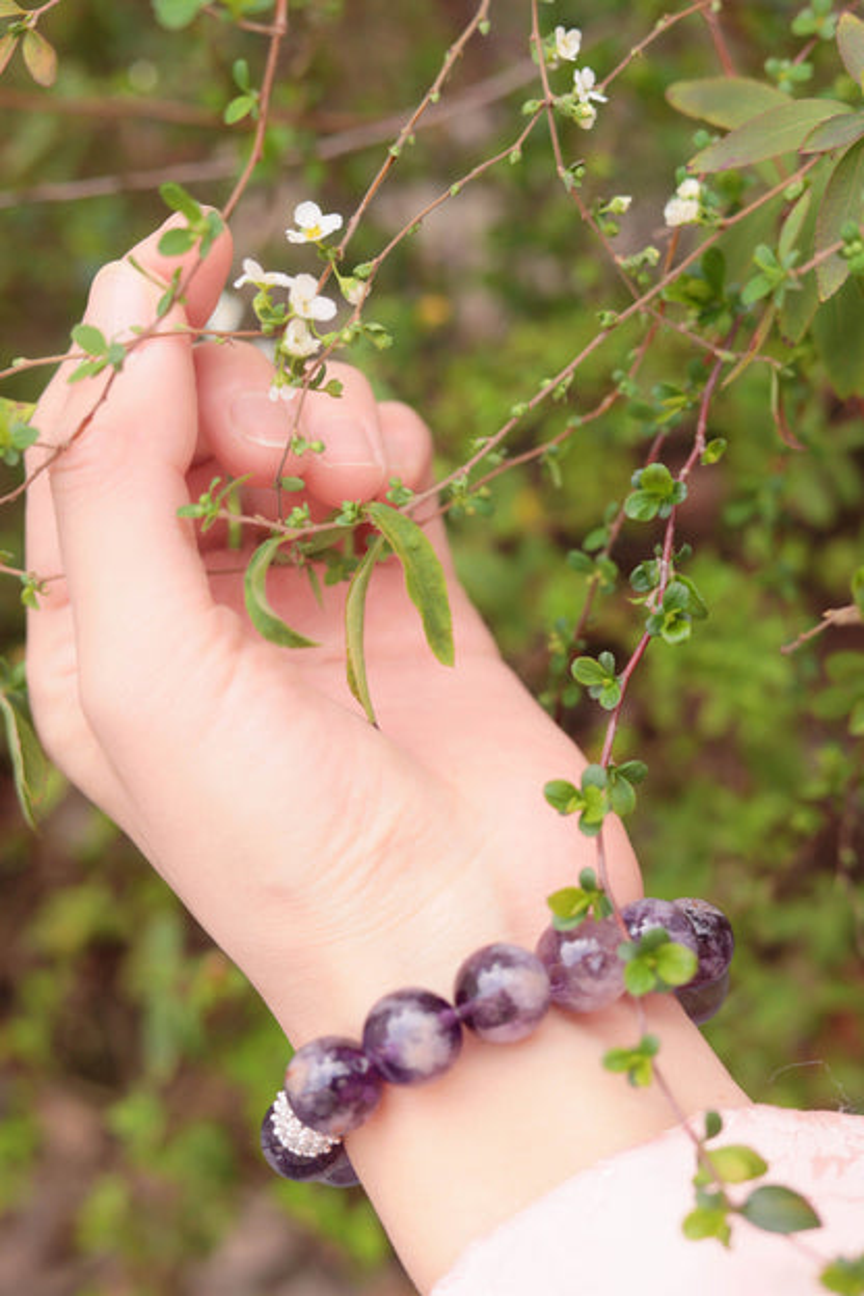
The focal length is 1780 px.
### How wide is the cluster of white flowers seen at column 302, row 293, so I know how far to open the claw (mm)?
around 18 millimeters

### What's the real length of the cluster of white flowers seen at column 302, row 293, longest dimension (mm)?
around 28 millimeters

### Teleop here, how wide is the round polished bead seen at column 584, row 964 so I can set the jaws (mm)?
around 12 millimeters

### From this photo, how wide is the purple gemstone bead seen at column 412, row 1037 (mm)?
around 14 millimeters

